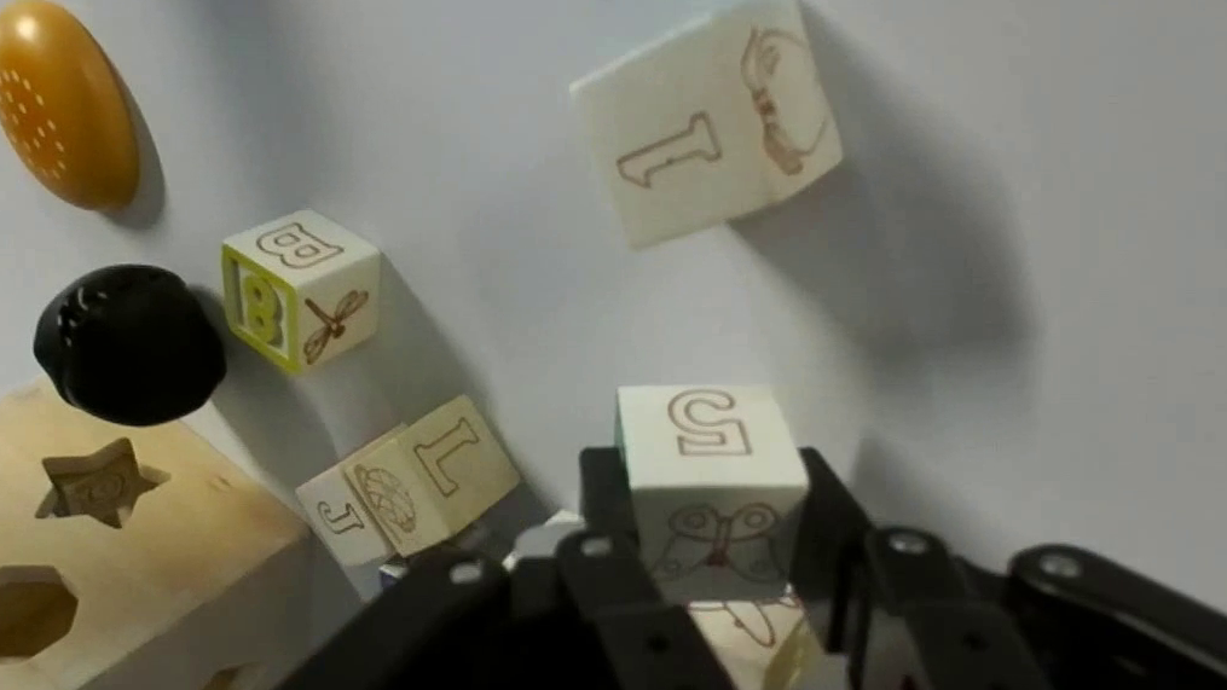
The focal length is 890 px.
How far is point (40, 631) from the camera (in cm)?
33.1
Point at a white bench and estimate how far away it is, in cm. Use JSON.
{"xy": [1132, 202], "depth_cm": 13.5}
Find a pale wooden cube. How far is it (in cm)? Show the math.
Position in the image: (713, 447)
Edges: (711, 385), (714, 599)
Size in pixels = √((714 − 711)² + (599 − 385)²) = 214 px
Real size ≈ 4.1 cm
Distance from the camera = focal length × real size ÷ size in pixels = 890 × 4.1 ÷ 214 = 17.1 cm
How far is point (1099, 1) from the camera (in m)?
0.127
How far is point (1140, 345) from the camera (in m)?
0.143
